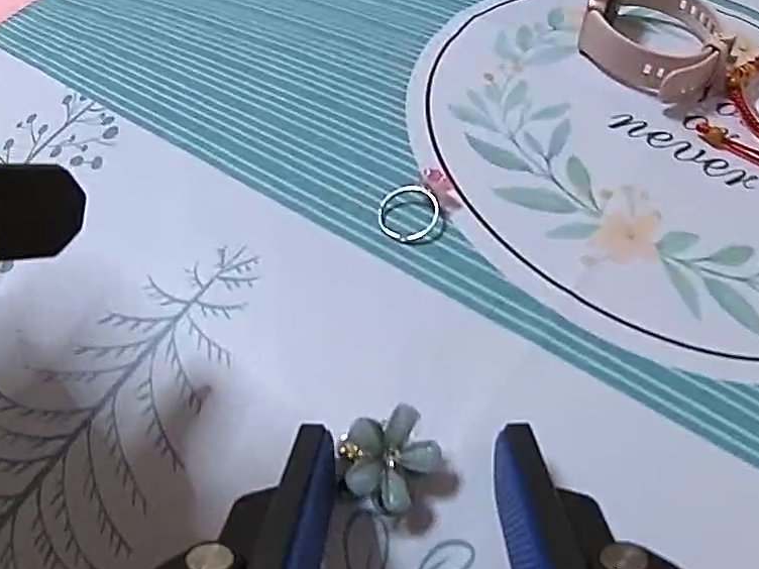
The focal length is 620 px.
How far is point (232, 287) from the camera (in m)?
0.15
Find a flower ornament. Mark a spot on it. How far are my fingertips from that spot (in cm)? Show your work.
Where the fingertips would meet: pixel (418, 451), depth ≈ 12.9 cm
Flower ornament: pixel (380, 453), depth ≈ 12.2 cm
Forward = object depth − fingertip depth = 12.2 − 12.9 = -0.7 cm
Right of the fingertips ≈ -0.8 cm
Down from the fingertips ≈ -0.2 cm
Distance = √(forward² + right² + down²) = √((-0.7)² + (-0.8)² + (-0.2)²) = 1.1 cm
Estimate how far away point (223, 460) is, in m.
0.13
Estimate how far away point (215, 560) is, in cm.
7.7
